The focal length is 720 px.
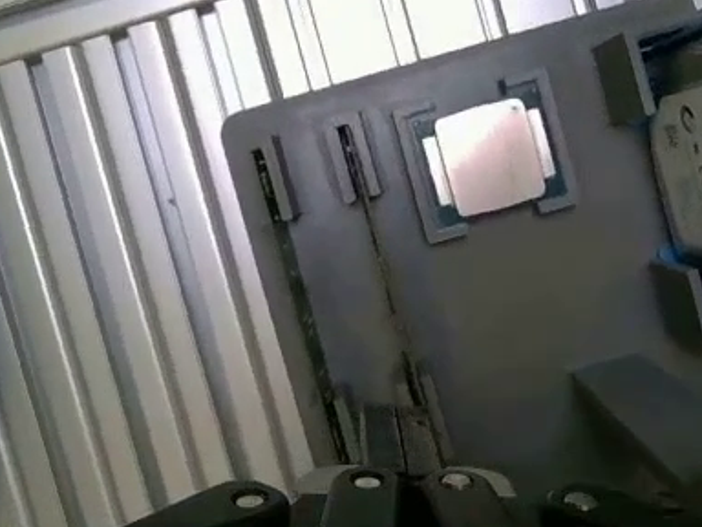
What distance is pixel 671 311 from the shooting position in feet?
0.980

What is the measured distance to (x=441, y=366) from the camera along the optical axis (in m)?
0.314

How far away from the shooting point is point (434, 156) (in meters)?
0.292

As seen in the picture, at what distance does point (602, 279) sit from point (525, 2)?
0.403 feet

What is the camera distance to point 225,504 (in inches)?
3.97

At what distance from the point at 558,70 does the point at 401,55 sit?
2.64 inches

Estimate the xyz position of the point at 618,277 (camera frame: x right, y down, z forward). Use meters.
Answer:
(0.113, 0.006, 0.307)

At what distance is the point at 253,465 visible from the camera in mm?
331

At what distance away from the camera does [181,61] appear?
1.024 feet

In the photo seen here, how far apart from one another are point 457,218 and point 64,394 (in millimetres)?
193

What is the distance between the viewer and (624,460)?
0.315m

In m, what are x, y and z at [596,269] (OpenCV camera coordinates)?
(0.104, 0.002, 0.307)

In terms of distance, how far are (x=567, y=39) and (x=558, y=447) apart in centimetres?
17.4

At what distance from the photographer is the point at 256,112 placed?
1.005ft

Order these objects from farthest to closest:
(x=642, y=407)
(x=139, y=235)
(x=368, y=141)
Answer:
1. (x=139, y=235)
2. (x=368, y=141)
3. (x=642, y=407)

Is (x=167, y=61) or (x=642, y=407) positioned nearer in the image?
(x=642, y=407)

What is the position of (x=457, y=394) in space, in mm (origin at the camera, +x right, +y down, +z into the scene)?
(46, 56, 315)

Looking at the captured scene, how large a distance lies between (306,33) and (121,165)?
0.101m

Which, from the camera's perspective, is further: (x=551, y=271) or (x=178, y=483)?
(x=178, y=483)

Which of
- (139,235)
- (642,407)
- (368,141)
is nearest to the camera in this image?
(642,407)

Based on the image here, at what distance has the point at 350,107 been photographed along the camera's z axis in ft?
0.994

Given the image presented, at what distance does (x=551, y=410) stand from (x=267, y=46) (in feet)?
0.656

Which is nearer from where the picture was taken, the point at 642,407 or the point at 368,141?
the point at 642,407
